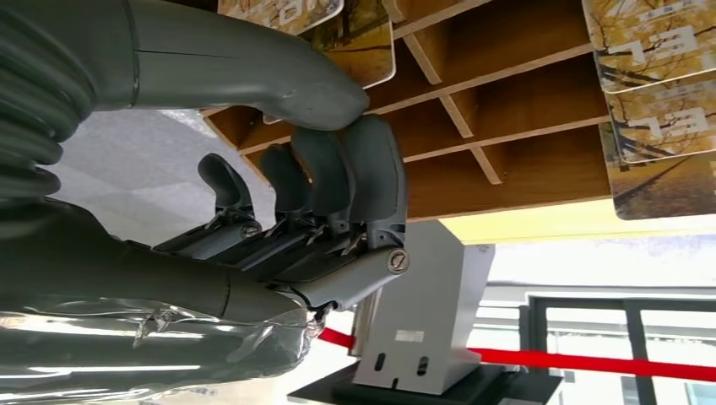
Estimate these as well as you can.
What is the distance between the camera and point (419, 209)?
A) 66 millimetres
B) 119 millimetres
C) 214 millimetres
C) 214 millimetres

